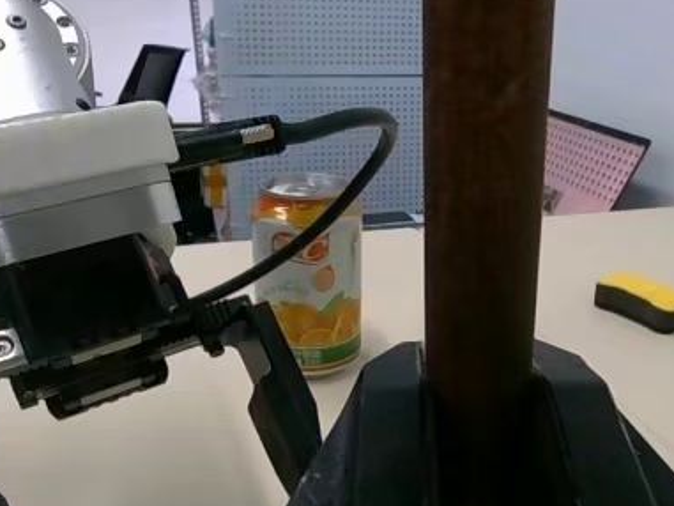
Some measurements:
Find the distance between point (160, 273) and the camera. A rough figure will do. Its depth is about 20cm.
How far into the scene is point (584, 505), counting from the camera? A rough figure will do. Somewhere near 6cm.
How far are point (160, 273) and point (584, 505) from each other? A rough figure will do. Approximately 16cm.
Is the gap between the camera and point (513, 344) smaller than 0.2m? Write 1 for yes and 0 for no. 1
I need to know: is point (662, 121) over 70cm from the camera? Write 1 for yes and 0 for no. 1
